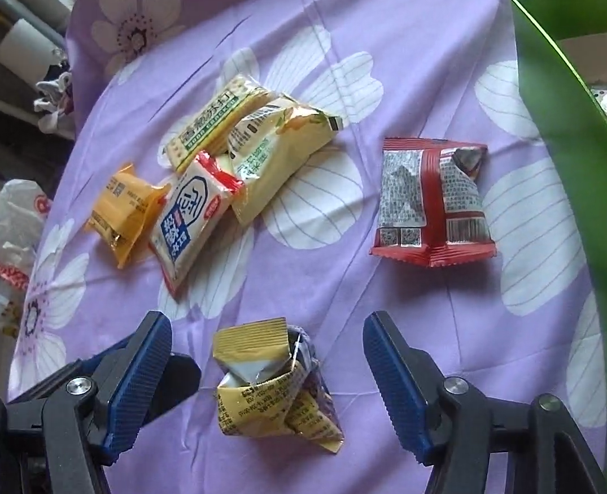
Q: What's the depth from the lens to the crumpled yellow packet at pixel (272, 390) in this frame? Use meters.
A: 0.136 meters
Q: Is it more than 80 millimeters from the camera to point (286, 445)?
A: yes
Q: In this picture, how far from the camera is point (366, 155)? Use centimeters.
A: 21.4 centimeters
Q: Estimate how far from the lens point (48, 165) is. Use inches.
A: 49.3 inches
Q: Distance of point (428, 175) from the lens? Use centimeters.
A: 16.8 centimeters
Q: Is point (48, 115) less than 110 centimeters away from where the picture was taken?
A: yes
